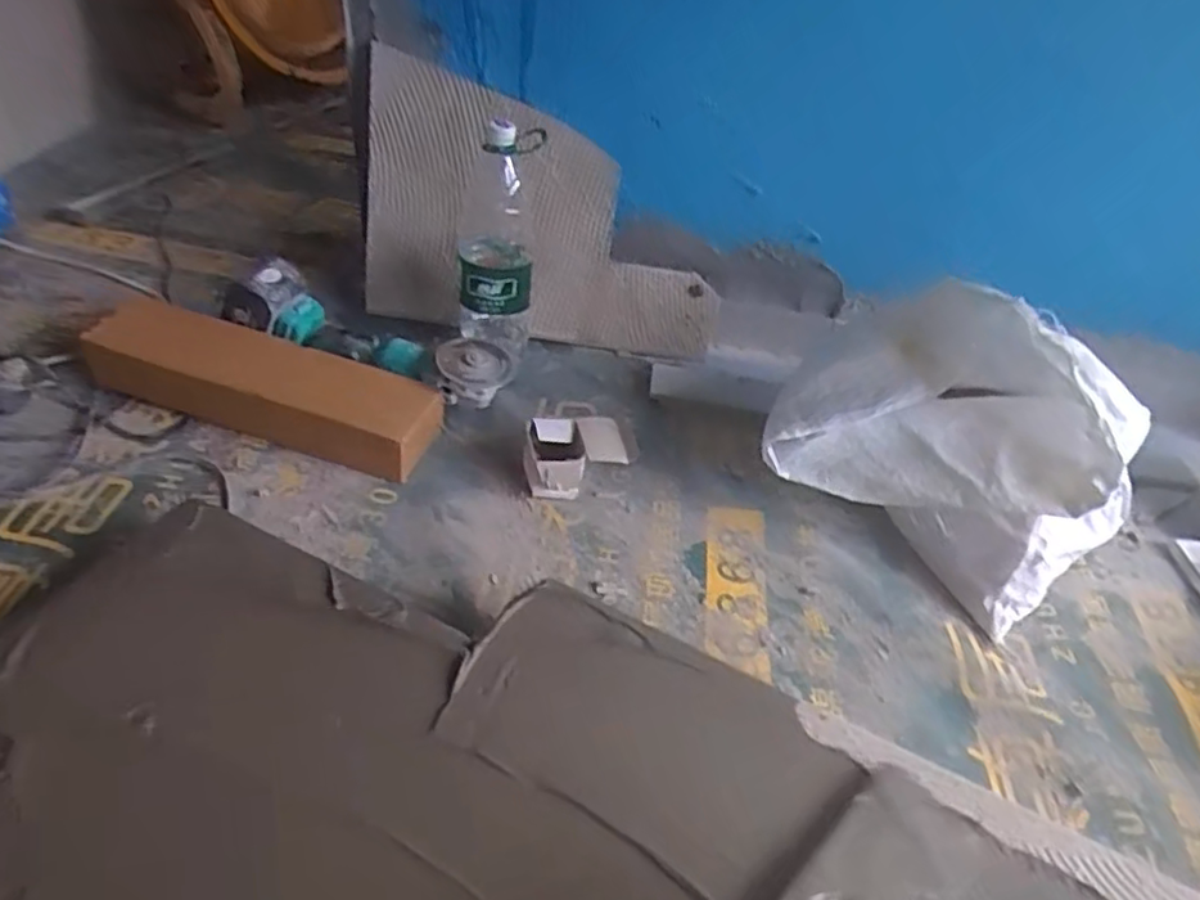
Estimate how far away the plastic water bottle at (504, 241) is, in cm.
104.0
